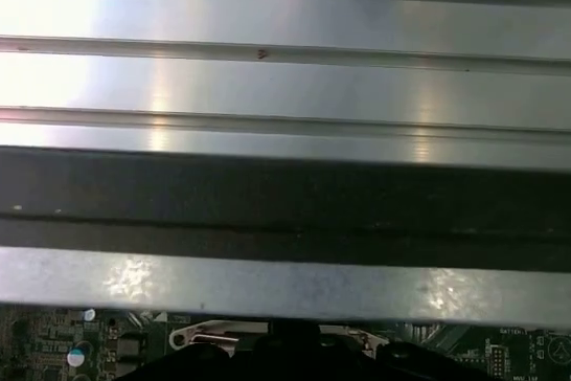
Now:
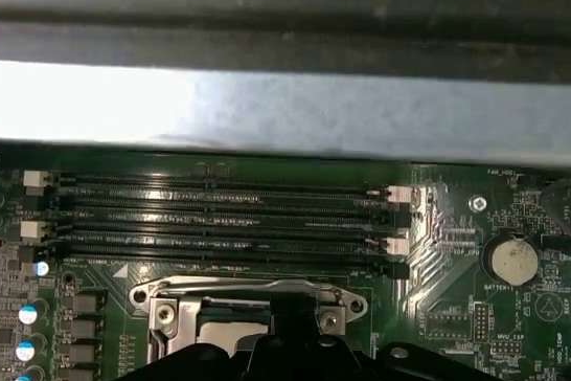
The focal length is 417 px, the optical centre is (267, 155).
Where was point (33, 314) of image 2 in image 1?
[81, 357]
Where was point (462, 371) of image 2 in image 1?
on the gripper
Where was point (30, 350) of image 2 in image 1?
out of view
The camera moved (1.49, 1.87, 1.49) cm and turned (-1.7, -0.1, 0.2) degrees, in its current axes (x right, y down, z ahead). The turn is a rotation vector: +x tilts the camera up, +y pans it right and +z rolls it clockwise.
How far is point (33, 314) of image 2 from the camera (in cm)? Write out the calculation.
In image 1: (81, 357)
Lens distortion: small
With the camera's turn undone = (81, 357) rotated by (1.7, 0.1, -0.2) degrees = (85, 342)
Disparity in x = 85 - 33 = 52 px
Pixels from centre = 85 - 267 = -182 px
Depth = (focal length * move right - pixels from centre * move ahead) / disparity = (417 * 1.49 - (-182) * 1.49) / 52 = (621.33 - (-271.18)) / 52 = 892.51 / 52 = 17.2 cm
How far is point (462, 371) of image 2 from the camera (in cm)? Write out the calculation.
In image 1: it moves with the camera, so can't triangulate
Depth ~ 10.0 cm
